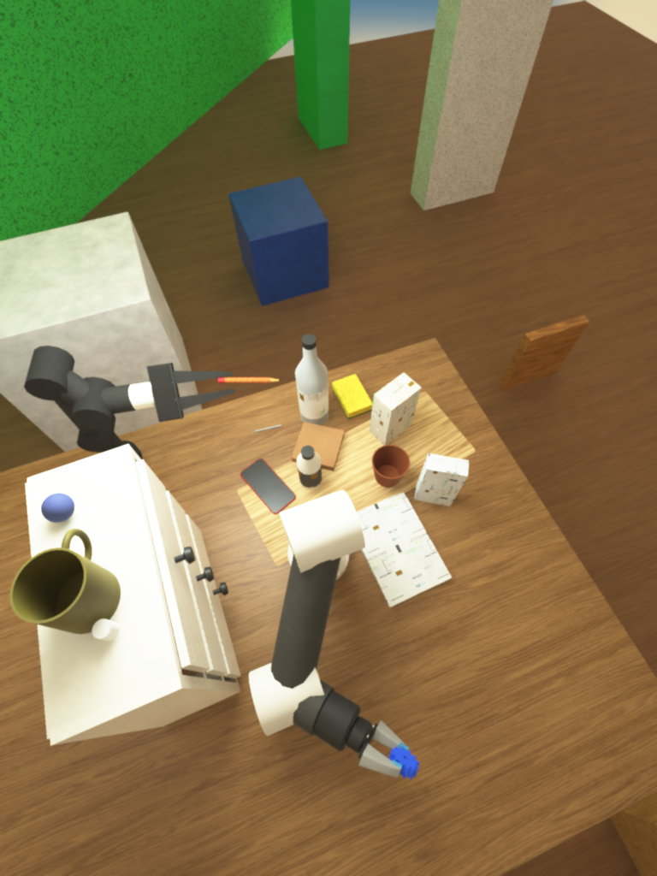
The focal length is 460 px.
I need to know which of the box at (393, 408) and point (307, 711) is farther from the camera. Tell me briefly. -> It's the box at (393, 408).
Camera distance of the ball at (57, 507)? Roughly is fine. Tell me briefly. -> That's 25 inches.
What's farther from the viewpoint: point (307, 325) or point (241, 476)? Tell me briefly. -> Point (307, 325) is the farther one.
I need the depth offset of point (324, 390) relative to point (131, 642), please. Roughly is fine. Tell me briefly. -> Something like 20 inches.
Let me know the depth of the bottle at (312, 384). Roughly is fine. Tell me briefly. -> I'd estimate 41 inches.
What's the range from the camera to point (395, 501)? Roughly is fine. Tell me briefly. -> I'd estimate 43 inches.
How far from the camera would you say point (340, 565) is? Roughly is fine. Tell me briefly. -> I'd estimate 39 inches.
How much distance lies between the bottle at (312, 384) and the box at (393, 408), point to point? Roughly is fine. Tell me briefly. -> About 8 inches.
